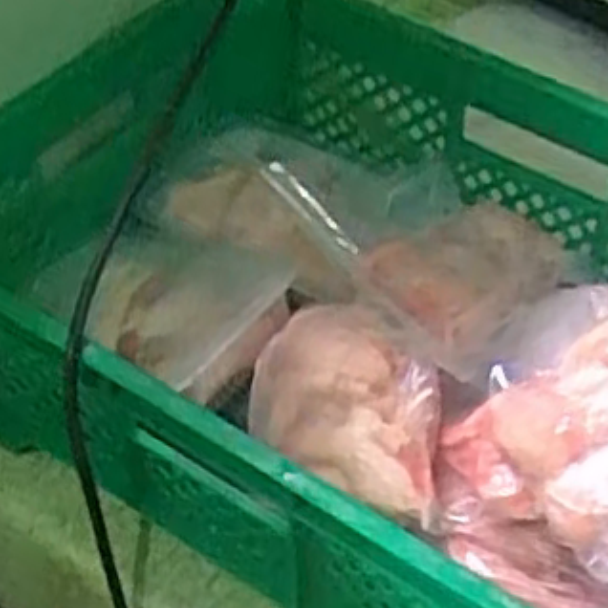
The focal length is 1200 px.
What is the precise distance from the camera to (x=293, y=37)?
2.879 feet

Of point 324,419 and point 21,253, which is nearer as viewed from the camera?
point 324,419

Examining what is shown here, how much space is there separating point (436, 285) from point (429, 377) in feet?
0.33

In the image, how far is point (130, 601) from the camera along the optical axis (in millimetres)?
708

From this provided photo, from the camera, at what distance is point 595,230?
2.647 ft

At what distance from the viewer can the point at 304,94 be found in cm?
91.0

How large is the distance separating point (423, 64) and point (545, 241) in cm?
14.4

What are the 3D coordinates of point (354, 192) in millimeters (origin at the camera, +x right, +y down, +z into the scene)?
(35, -76, 848)

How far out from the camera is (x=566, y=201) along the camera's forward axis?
815mm

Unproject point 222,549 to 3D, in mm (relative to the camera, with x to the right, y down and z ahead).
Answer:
(-47, 140, 676)

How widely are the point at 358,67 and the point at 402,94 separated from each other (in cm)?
3.7

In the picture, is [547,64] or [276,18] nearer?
[276,18]

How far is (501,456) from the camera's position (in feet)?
1.95

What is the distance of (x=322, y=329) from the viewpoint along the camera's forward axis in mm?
665

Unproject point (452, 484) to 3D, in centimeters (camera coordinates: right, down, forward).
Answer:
(7.8, 9.5, 62.1)

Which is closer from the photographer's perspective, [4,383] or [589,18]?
[4,383]

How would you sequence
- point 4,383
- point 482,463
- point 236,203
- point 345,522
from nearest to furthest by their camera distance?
point 345,522 < point 482,463 < point 4,383 < point 236,203

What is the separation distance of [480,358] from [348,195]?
19.6 cm

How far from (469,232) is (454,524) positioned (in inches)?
9.47

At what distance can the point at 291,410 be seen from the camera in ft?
2.11

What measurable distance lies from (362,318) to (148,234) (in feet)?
0.74

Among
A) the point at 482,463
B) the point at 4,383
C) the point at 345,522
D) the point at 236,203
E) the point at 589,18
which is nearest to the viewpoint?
the point at 345,522

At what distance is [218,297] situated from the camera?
79.5cm
